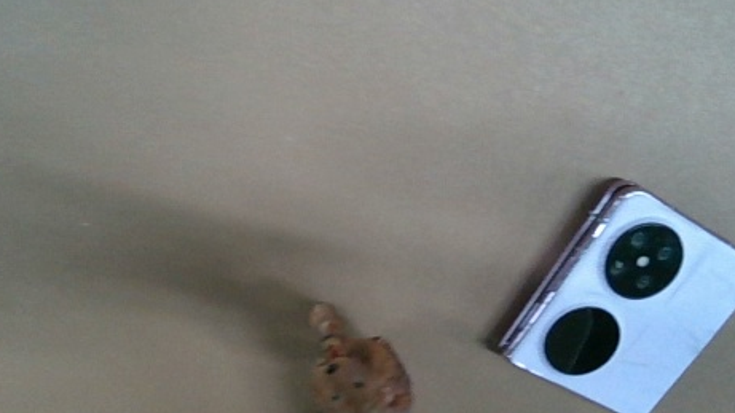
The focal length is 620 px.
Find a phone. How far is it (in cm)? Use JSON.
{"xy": [644, 284], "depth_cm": 23.9}
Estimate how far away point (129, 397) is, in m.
0.252
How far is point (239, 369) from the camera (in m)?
0.252
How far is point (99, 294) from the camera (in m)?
0.235
